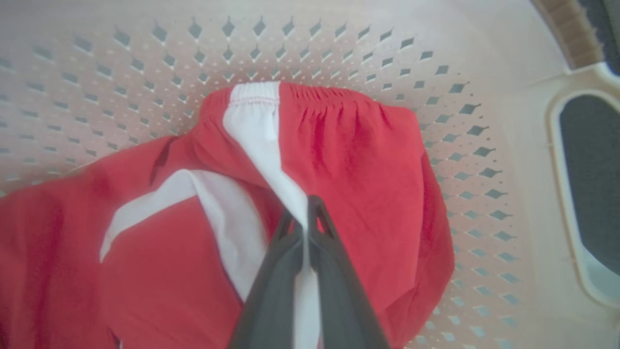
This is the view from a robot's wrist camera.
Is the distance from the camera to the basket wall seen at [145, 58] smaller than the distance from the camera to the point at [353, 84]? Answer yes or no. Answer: Yes.
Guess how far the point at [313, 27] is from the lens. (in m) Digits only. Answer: 0.114
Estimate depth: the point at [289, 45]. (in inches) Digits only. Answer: 4.9
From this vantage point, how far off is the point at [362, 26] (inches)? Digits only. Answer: 4.5
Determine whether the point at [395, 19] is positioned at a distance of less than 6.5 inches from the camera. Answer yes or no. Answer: Yes.
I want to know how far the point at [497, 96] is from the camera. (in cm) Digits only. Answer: 10.5
